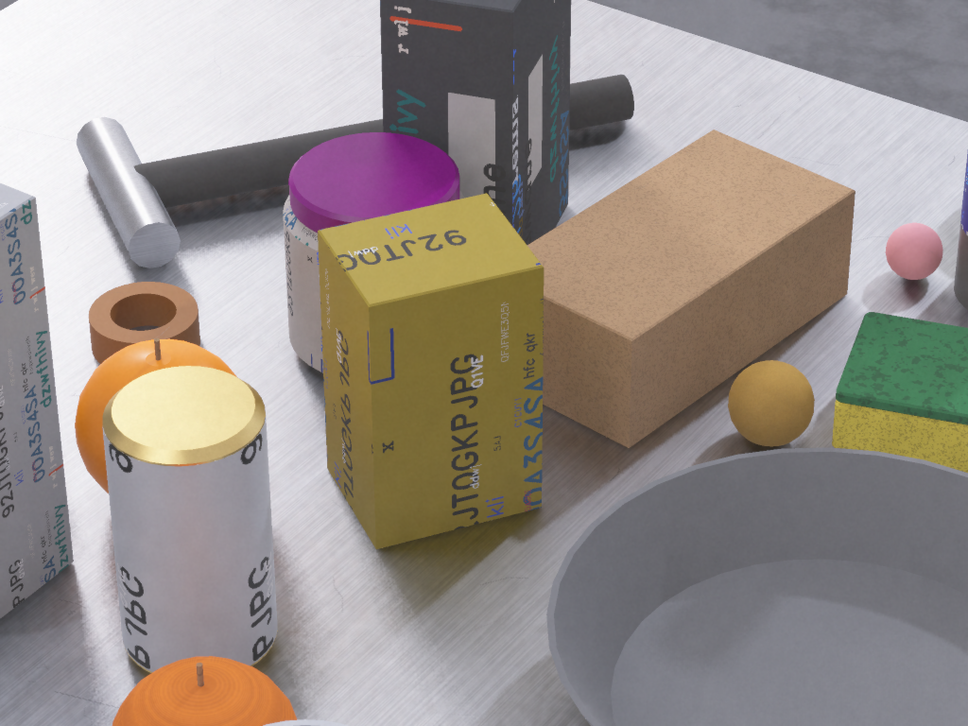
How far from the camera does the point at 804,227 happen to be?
1.457m

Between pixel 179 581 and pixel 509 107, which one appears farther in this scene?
pixel 509 107

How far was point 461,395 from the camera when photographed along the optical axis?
1322 millimetres

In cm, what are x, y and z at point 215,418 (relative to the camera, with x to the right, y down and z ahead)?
(-10.8, 2.2, 122.7)

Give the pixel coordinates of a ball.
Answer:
(770, 403)

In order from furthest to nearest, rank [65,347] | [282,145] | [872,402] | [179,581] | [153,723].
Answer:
[282,145], [65,347], [872,402], [179,581], [153,723]

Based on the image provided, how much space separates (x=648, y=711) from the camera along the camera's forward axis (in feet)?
4.129

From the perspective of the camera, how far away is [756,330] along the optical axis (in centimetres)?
146.1

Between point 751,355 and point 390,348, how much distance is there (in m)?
0.241

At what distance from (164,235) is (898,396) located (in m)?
0.385

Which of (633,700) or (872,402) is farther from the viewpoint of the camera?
(872,402)

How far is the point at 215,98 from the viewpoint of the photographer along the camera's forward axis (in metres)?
1.677

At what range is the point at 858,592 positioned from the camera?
1.321 m

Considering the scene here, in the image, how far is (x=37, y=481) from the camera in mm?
1303

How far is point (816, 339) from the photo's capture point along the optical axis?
148.5 cm

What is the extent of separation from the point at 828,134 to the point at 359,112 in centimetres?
25.5

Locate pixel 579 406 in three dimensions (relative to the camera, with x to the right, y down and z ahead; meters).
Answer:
(0.044, 0.020, 1.423)

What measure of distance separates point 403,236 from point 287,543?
149 mm
